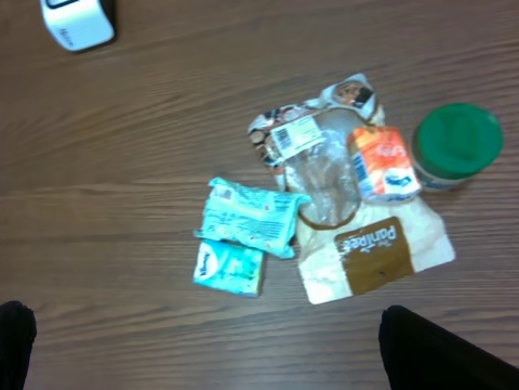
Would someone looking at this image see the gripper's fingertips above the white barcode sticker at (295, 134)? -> No.
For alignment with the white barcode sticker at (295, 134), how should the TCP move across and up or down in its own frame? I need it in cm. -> To center the white barcode sticker at (295, 134) on the tool axis, the gripper moves 9.1 centimeters right and 3.3 centimeters down.
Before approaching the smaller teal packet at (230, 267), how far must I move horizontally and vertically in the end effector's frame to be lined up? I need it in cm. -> The sideways and vertical offset from the gripper's axis to the smaller teal packet at (230, 267) is 1.8 centimeters right and 16.6 centimeters down.
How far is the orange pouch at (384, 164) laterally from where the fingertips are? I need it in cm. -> About 16.5 centimeters right.
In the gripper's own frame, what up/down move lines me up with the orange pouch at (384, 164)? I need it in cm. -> In the gripper's own frame, the vertical correction needed to align with the orange pouch at (384, 164) is 4.4 centimeters down.
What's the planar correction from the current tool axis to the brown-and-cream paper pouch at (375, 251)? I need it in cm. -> Move the gripper 16.4 centimeters right and 13.1 centimeters down.
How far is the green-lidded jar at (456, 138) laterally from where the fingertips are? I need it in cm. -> About 21.2 centimeters right.
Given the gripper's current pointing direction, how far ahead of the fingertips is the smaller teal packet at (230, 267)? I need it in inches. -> 9.9 inches ahead.
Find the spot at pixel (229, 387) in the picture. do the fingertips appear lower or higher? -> In the picture, the fingertips appear higher than the spot at pixel (229, 387).
